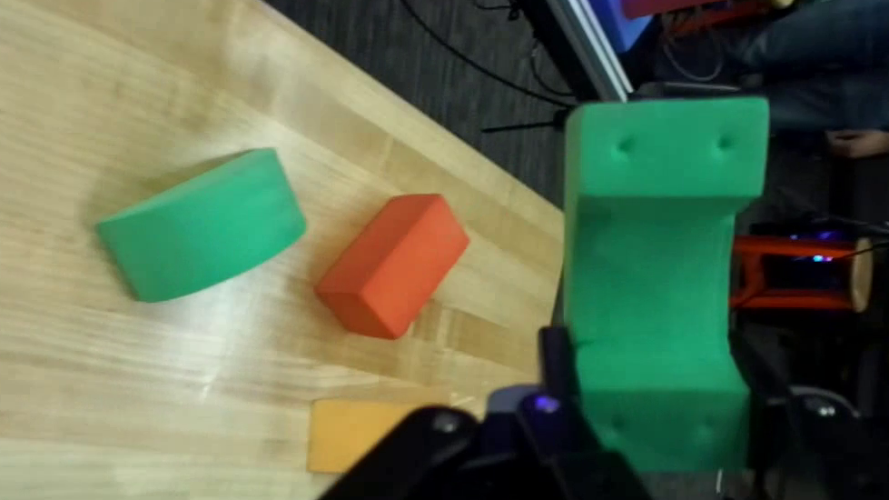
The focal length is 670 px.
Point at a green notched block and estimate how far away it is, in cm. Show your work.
Pixel: (663, 155)
Endpoints: (661, 470), (667, 100)
Size in pixels = √((667 - 661)² + (470 - 100)²) = 370 px
Actual size ≈ 7.9 cm
Depth = focal length × actual size / size in pixels = 670 × 7.9 / 370 = 14.3 cm
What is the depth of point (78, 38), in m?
0.253
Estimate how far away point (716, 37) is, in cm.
215.1
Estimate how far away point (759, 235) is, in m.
3.438
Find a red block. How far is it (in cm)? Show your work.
Pixel: (376, 287)
Endpoints: (344, 327), (448, 206)
Size in pixels = √((448 - 344)² + (327 - 206)²) = 160 px
Actual size ≈ 8.5 cm
Depth = focal length × actual size / size in pixels = 670 × 8.5 / 160 = 35.6 cm
